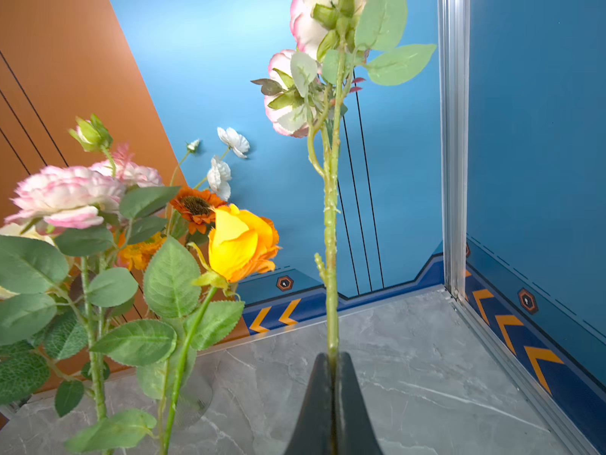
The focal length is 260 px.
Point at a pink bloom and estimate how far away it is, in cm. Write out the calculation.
Location: (60, 195)
Endpoints: (63, 227), (68, 167)
Size in the image = sqrt((68 - 63)^2 + (227 - 167)^2) = 60 px
True size ≈ 4.8 cm
Distance = focal length * true size / size in the image = 260 * 4.8 / 60 = 20.8 cm
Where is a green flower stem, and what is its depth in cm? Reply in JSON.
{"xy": [211, 291], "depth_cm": 22.2}
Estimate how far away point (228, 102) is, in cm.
50.8
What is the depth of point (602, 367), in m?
0.37
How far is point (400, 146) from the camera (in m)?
0.58
